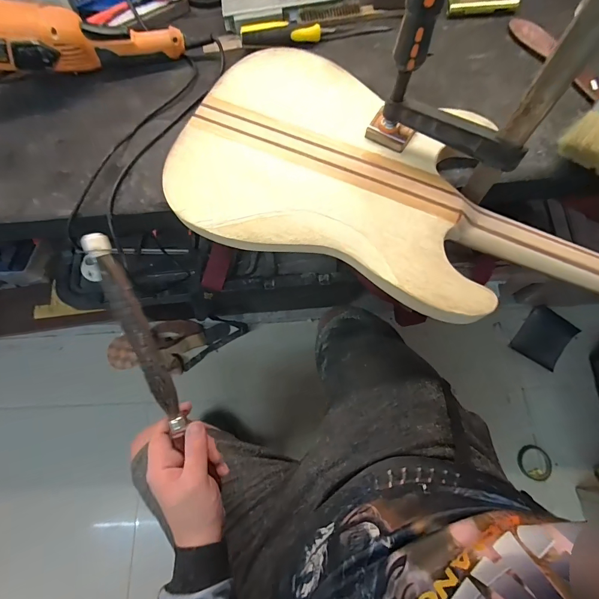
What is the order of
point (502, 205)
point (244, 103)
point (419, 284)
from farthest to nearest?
point (502, 205) → point (244, 103) → point (419, 284)

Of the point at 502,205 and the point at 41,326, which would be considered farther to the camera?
the point at 41,326

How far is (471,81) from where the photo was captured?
1.706 feet

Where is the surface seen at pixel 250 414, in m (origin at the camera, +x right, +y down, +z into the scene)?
(-0.162, 0.376, 1.132)

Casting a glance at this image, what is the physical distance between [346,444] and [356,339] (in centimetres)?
19.3

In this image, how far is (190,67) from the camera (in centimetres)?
57.0

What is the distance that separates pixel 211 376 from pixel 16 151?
0.810 metres

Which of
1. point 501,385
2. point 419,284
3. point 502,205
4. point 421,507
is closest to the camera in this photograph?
point 421,507

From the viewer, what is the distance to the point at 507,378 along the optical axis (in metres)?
1.102

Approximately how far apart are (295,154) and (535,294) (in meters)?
1.053

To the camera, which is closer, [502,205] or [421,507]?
[421,507]

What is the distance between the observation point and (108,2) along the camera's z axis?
0.635 m

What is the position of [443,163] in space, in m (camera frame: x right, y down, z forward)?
(0.197, -0.186, 0.473)

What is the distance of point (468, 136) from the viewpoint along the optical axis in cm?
39.5

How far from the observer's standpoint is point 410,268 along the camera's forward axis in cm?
40.2

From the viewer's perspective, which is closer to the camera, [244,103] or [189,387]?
[244,103]

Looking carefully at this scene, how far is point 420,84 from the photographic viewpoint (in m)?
0.537

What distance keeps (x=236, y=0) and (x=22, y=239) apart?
106.5 centimetres

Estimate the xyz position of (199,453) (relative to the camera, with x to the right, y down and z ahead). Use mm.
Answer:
(-115, 178, 400)

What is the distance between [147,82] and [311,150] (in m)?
0.326

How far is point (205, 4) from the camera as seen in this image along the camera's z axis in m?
0.622

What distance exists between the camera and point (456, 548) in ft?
0.899

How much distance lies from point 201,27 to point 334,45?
0.255 metres
